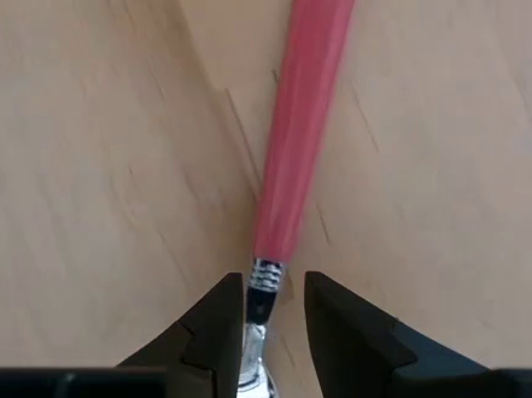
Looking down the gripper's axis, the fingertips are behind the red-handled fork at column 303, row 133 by 0.023 m.
